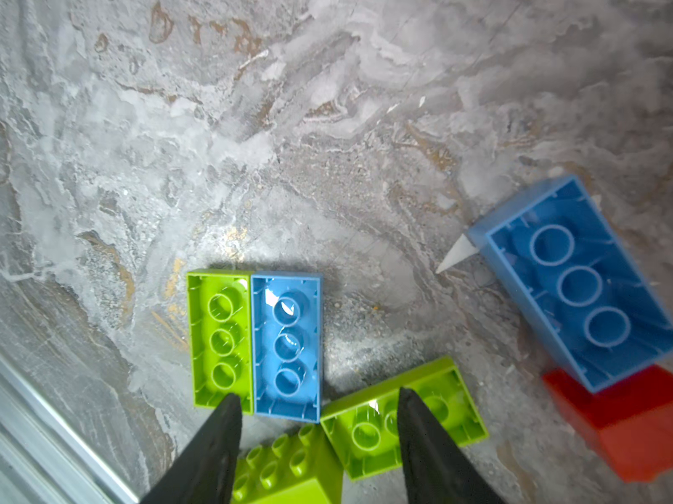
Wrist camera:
1. In terms of distance from the camera, does the red brick at (639, 423) exceed the lime brick at (219, 340)? True or false?
False.
2. In terms of distance from the camera, does the blue brick at (285, 345) exceed the spot at pixel (504, 212)? True or false?
True.
3. In terms of distance from the camera, does the spot at pixel (103, 407) exceed the spot at pixel (372, 435)? True or false?
True.
